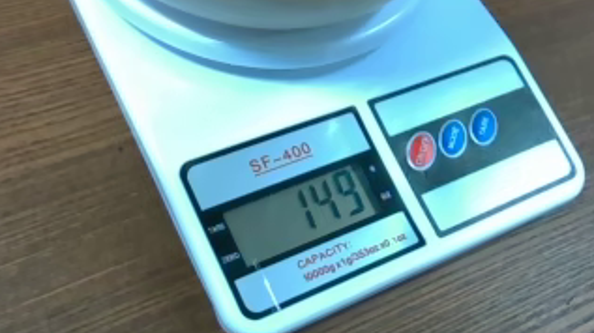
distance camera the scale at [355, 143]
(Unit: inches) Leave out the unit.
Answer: 8
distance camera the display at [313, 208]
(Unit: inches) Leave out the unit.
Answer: 8
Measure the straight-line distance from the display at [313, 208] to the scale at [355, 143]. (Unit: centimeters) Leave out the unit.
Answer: 3
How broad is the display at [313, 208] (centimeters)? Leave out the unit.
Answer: 2
